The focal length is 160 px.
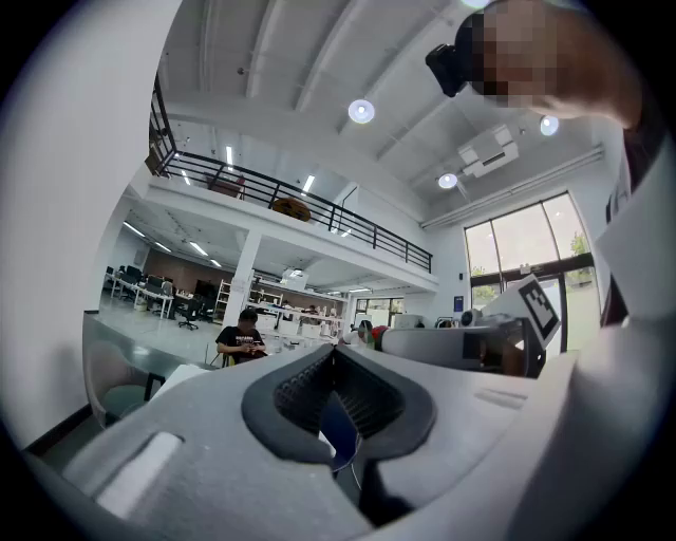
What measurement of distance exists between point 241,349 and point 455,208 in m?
6.624

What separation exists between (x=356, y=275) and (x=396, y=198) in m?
2.850

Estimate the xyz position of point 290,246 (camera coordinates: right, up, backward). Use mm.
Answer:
(-826, 400, -2934)

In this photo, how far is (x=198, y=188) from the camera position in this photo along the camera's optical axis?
208.5cm

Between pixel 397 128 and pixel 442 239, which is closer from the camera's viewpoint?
pixel 397 128

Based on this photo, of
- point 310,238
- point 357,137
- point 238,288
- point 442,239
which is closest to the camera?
point 238,288

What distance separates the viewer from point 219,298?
5648 mm

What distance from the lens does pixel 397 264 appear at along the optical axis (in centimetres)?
383.3

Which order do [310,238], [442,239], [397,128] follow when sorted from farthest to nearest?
[442,239]
[397,128]
[310,238]

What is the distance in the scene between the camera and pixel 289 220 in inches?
108.53

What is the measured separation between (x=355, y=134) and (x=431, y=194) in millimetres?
3398

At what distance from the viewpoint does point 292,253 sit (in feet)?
13.147

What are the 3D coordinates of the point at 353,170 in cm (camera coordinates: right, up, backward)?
(53.3, 280.2, -416.0)

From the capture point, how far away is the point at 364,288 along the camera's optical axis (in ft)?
19.042

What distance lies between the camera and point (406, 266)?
3967 mm

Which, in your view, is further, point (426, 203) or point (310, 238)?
point (426, 203)

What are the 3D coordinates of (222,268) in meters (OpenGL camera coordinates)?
(-4.674, -0.044, -5.844)

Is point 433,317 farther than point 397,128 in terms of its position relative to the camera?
Yes

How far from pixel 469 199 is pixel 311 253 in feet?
16.436

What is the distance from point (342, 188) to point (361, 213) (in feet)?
6.366

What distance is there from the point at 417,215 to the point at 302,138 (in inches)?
173.56

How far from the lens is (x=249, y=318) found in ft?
5.261

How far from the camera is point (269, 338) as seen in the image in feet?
9.712
